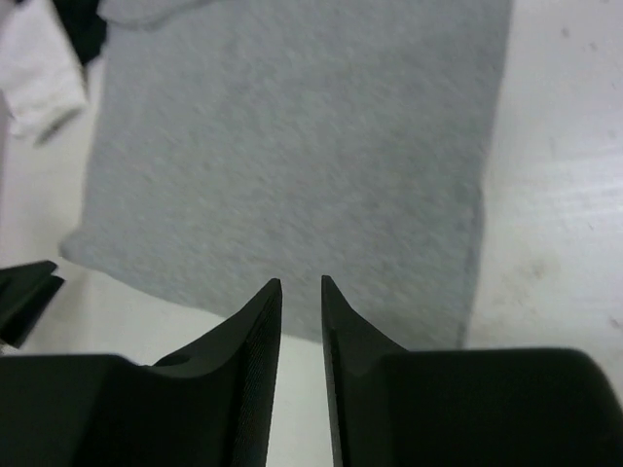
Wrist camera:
Depth estimate for point (x=466, y=102), please.
A) 0.142 m B) 0.205 m
Answer: B)
Point (x=312, y=143) closer than point (x=141, y=242)?
A) Yes B) No
Answer: A)
Is point (x=493, y=99) in excess of 0.4 m from the lens?
A) Yes B) No
Answer: B)
What depth would a depth sensor at the camera report for point (x=331, y=194)?
A) 0.155 m B) 0.249 m
Answer: B)
What's the depth to point (x=51, y=72)?
A) 0.245 m B) 0.465 m C) 0.882 m D) 0.129 m
Answer: B)
Checking: how far is point (x=476, y=152) from my camera right now?
A) 0.095 m B) 0.200 m C) 0.420 m D) 0.882 m
Answer: B)
